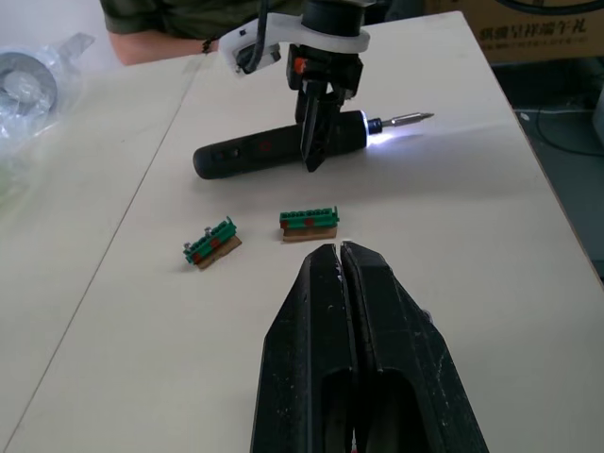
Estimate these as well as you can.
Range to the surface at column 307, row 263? 0.082 m, roughly.
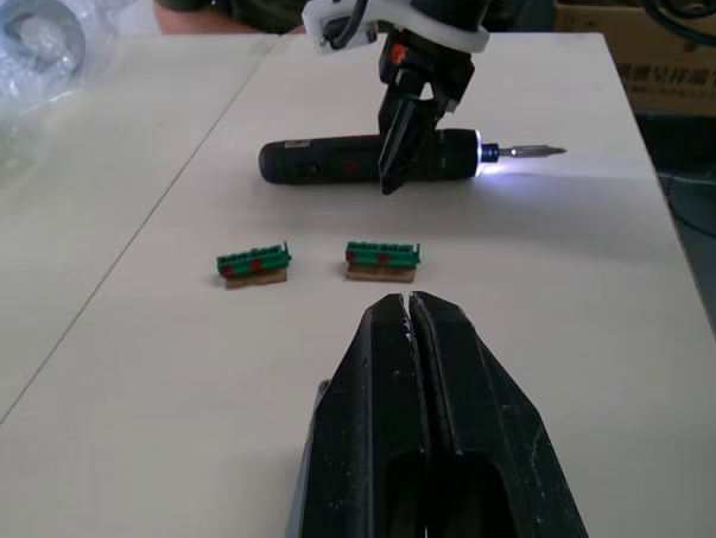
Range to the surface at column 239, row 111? 0.499 m, roughly.
